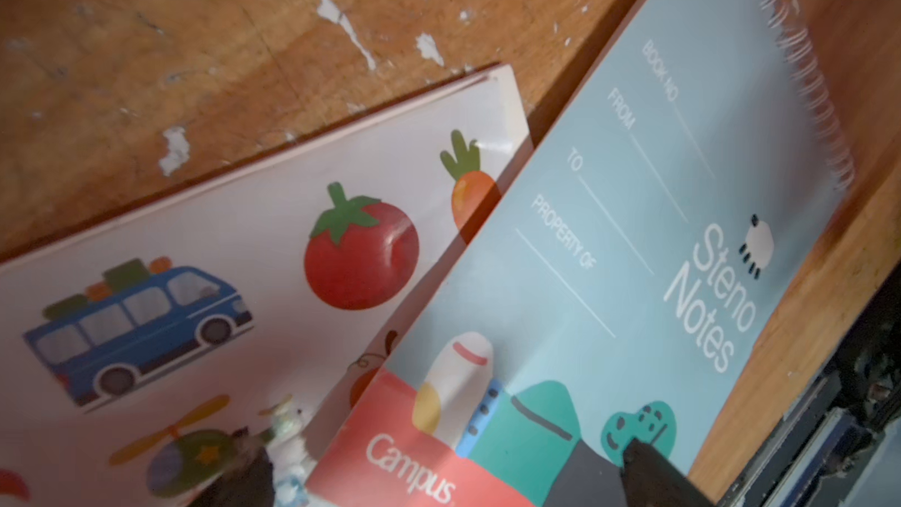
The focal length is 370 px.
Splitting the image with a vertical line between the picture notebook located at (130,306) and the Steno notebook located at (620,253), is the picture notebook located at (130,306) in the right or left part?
Left
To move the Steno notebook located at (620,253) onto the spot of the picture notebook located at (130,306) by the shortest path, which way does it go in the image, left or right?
Left
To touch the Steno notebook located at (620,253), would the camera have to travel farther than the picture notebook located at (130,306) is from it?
Yes
